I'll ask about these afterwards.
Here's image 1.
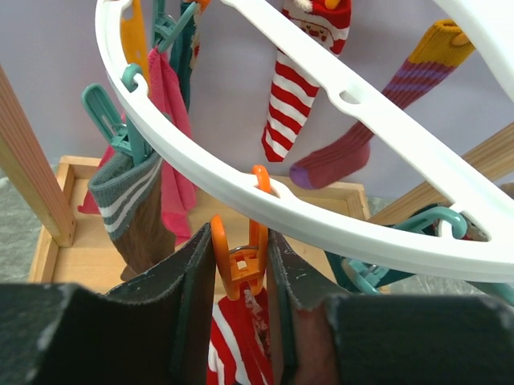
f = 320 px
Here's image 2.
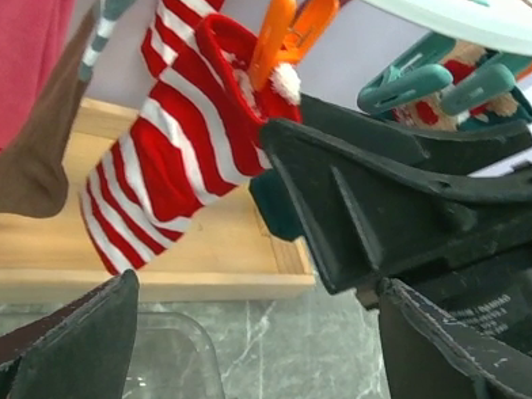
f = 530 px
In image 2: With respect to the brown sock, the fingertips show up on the right side of the frame.
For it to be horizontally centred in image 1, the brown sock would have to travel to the right.
